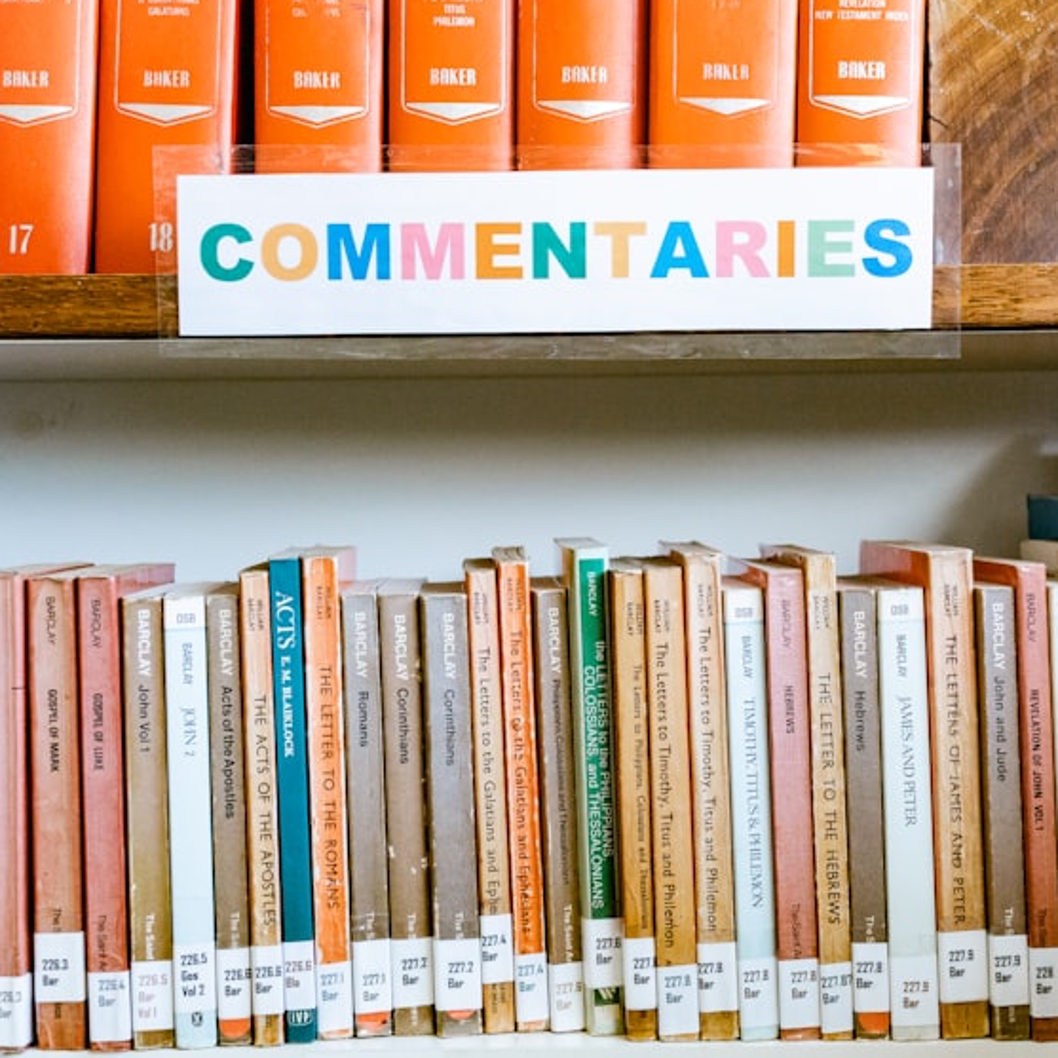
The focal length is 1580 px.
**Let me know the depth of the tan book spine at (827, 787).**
58.8 cm or so.

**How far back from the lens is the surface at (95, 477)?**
I'd say 75.9 cm.

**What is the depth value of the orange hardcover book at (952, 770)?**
Roughly 58.7 cm.

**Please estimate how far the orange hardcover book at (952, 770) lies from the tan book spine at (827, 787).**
That's roughly 4.7 cm.

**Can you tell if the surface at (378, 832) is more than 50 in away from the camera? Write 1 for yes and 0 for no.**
0

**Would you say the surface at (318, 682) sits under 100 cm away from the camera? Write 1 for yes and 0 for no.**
1

